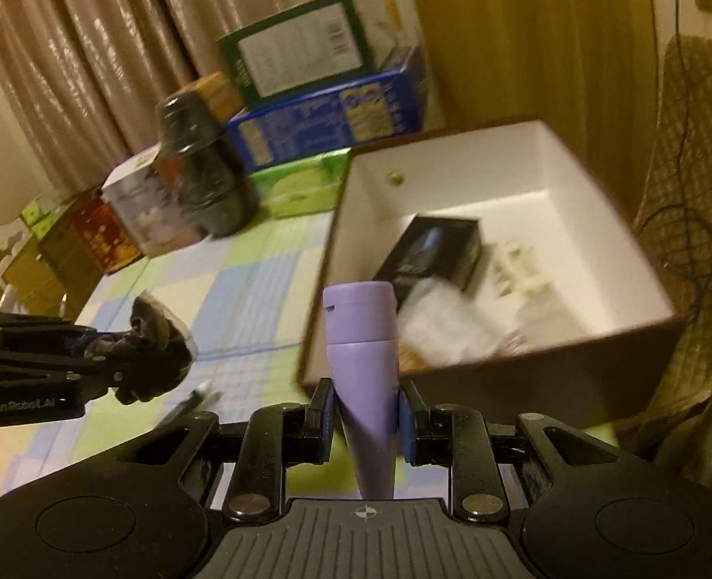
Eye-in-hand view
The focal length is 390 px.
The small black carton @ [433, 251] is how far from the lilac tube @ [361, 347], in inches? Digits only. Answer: 11.5
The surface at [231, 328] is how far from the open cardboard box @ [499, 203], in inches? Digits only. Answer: 15.3
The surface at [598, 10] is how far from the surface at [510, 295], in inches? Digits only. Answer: 25.1
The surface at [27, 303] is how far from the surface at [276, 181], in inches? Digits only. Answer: 47.8
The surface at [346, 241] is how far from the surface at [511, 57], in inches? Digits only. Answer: 20.9
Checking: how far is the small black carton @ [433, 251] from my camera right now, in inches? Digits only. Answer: 15.9
